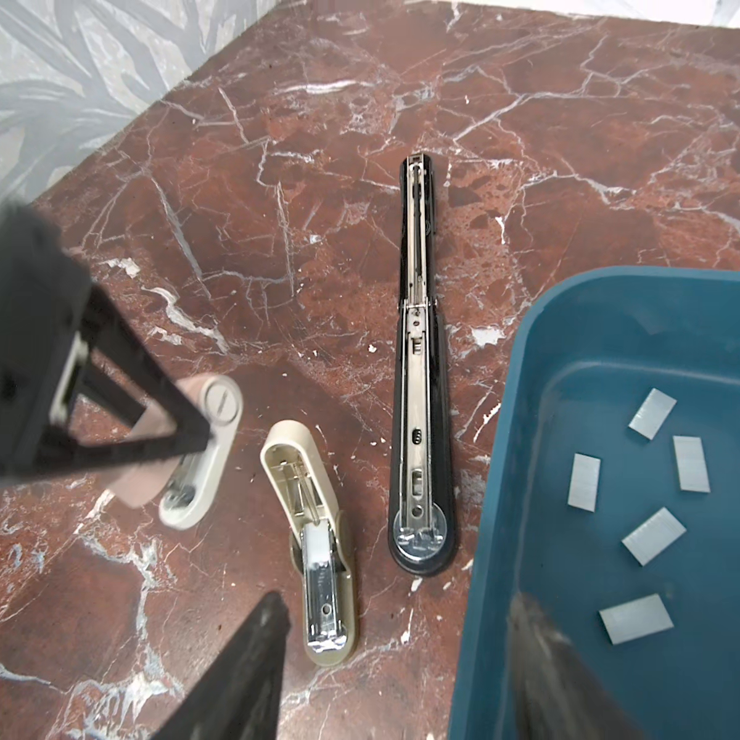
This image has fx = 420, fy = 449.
Query: Is the blue tray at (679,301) to the gripper's left or to its right? Answer in JSON.
Result: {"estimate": "right"}
Query: Could you work out how far sideways the hand must move to line up with the black stapler at (419,384) in millimeters? Answer in JSON. Positive means right.
Result: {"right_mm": 19}
Query: Does the robot need to move its hand up or down, as its camera sees things, to point at the blue tray? Answer in JSON.
Result: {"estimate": "up"}
Query: right shift needed to reach the beige stapler at (219,411)? Answer in JSON.
Result: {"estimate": false}
Query: Teleop check — nudging the hand 62 mm forward, would it still be short of the black stapler at (419,384)? Answer in JSON.
Result: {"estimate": true}
